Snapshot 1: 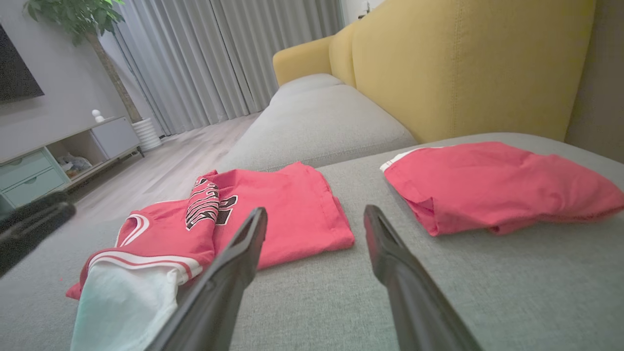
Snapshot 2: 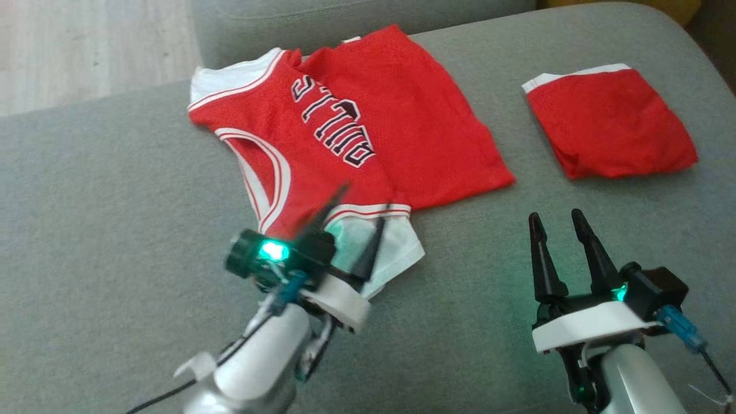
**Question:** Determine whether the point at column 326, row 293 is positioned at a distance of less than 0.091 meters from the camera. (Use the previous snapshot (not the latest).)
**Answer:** no

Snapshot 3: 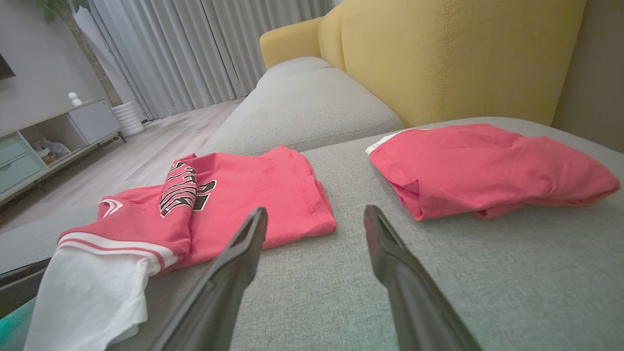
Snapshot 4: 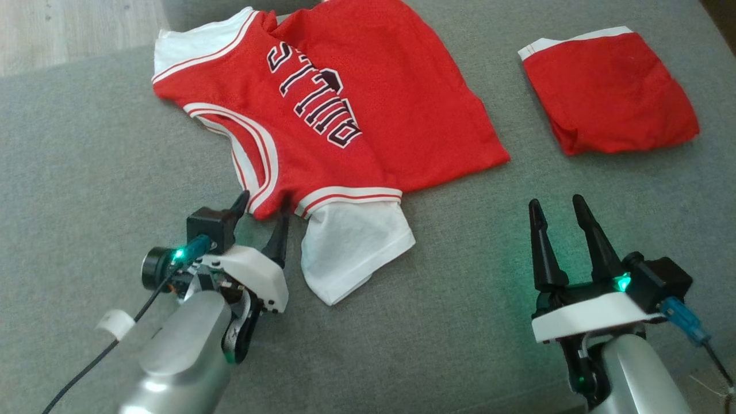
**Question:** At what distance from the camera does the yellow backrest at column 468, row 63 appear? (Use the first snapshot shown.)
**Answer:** 0.464 meters

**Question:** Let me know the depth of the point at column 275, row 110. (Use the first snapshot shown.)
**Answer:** 1.078 meters

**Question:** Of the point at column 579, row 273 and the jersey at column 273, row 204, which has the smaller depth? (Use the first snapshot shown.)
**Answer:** the point at column 579, row 273

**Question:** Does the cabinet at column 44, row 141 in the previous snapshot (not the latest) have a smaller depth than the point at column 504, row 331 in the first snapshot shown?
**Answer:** no

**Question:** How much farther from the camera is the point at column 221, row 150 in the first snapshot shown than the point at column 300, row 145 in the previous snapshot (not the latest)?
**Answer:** 1.552 meters

